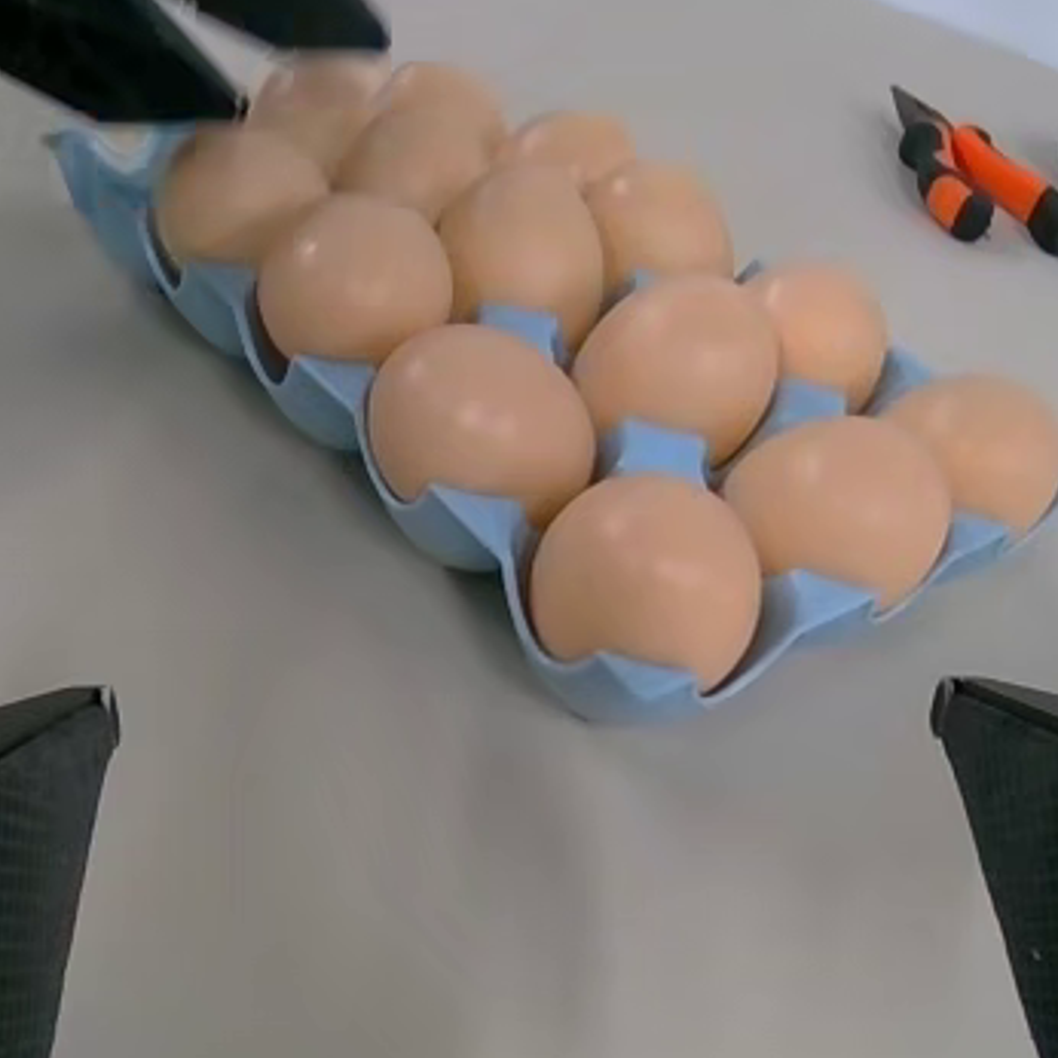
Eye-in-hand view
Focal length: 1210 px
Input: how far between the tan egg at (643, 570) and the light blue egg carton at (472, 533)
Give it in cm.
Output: Approx. 3.4 cm
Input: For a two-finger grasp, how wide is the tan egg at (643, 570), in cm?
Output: Approx. 3.9 cm
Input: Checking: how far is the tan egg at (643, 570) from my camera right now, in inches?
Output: Approx. 8.0 in
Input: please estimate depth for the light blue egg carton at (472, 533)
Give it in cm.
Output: Approx. 21.8 cm
